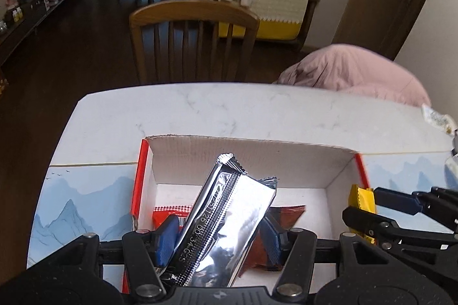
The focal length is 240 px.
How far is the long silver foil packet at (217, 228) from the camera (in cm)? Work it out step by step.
Actual span ≈ 4.1 cm
Edge pixels: (189, 214), (250, 244)
Apparent span = sqrt((250 - 189)^2 + (244 - 214)^2) = 68 px
Distance from the camera = focal length * actual span / apparent span = 240 * 4.1 / 68 = 14.5 cm
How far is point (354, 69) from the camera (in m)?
0.653
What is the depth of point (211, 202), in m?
0.142
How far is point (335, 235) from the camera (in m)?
0.326
